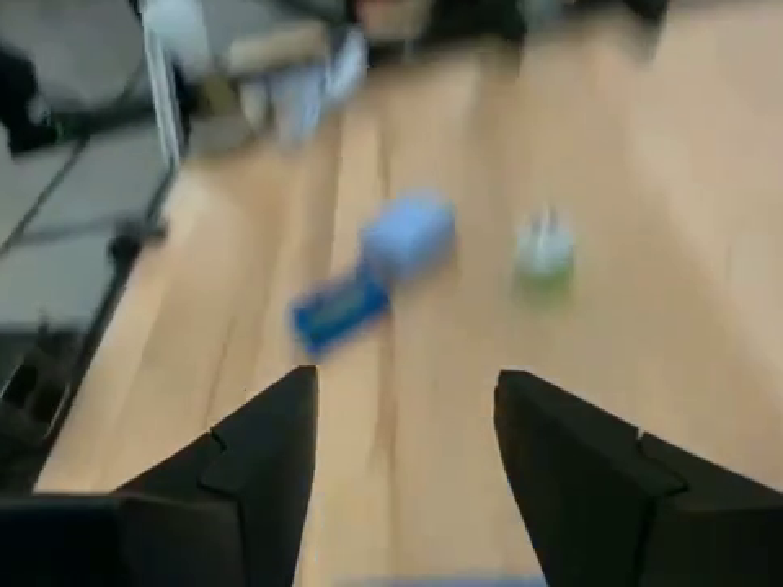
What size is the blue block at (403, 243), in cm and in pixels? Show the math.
Physical size ~ 6.8 cm
Edges: (375, 270), (446, 203)
Apparent size = sqrt((446 - 375)**2 + (270 - 203)**2) = 98 px
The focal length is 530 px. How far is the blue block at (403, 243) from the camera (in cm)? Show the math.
Depth = focal length * physical size / apparent size = 530 * 6.8 / 98 = 36.8 cm
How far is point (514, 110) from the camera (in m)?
0.475
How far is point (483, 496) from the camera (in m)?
0.253
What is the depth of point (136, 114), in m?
0.669
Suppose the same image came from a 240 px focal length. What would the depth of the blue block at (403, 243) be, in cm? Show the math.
Depth = focal length * physical size / apparent size = 240 * 6.8 / 98 = 16.7 cm
